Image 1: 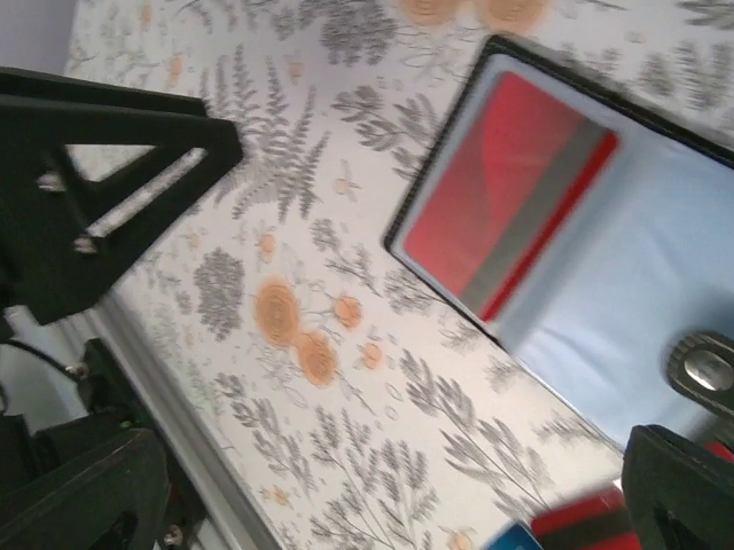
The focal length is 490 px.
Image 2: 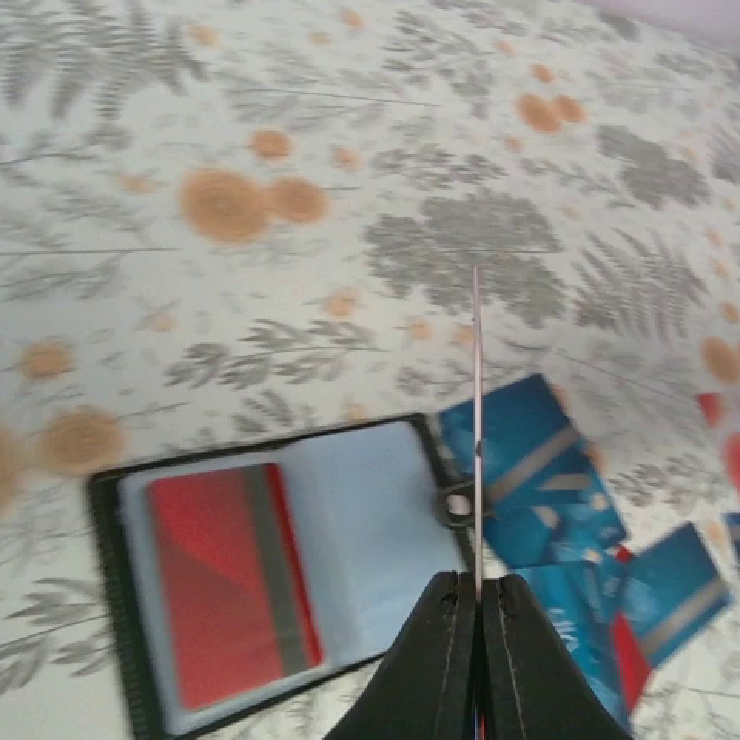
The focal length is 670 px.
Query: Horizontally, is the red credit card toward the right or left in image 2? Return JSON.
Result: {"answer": "left"}
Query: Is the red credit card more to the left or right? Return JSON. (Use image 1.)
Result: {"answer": "right"}
